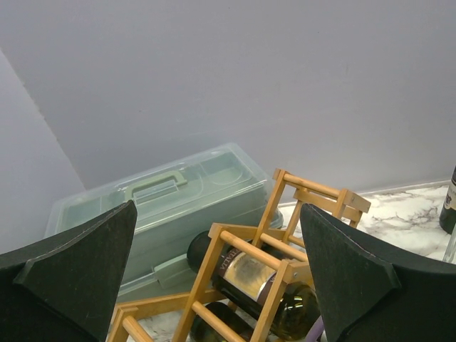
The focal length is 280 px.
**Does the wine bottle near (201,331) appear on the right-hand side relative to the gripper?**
No.

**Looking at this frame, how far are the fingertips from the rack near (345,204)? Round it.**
It measures 0.29 meters.

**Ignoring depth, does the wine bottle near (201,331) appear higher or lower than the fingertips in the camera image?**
In the camera image, the wine bottle near (201,331) appears lower than the fingertips.

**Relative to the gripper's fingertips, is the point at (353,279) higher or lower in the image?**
The point at (353,279) is lower in the image.

